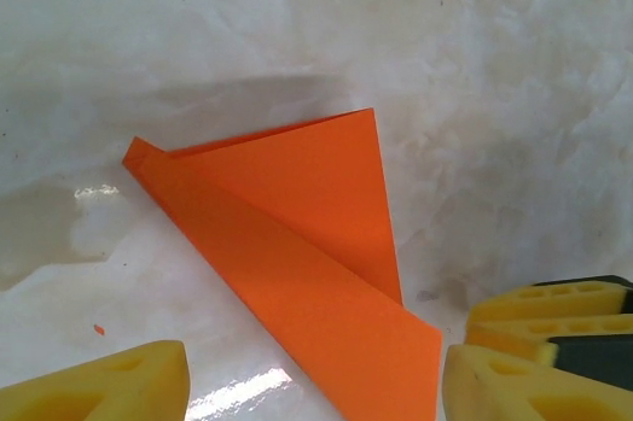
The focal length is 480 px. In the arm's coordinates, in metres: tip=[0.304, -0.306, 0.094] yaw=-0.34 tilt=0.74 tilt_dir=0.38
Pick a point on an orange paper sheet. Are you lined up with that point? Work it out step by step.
Orange paper sheet: pixel (282, 206)
Where the gripper would land if it went straight down: (182, 294)
Gap right in the image ≈ 0.030 m
Gap up in the image ≈ 0.030 m
Image right, in the arm's axes = (cos(yaw), sin(yaw)) = (cos(-0.34), sin(-0.34)) = (0.943, -0.333)
Image up, in the arm's axes = (-sin(yaw), cos(yaw)) = (0.333, 0.943)
Move = gap right × image right + gap up × image up = 0.030 × (0.943, -0.333) + 0.030 × (0.333, 0.943) = (0.038, 0.018) m
Target = tip + move = (0.304, -0.306) + (0.038, 0.018) = (0.342, -0.288) m
Distance to move = √(0.038² + 0.018²) = 0.042 m
Lined up (within 0.02 m)? 0.042 ≥ 0.02, so no
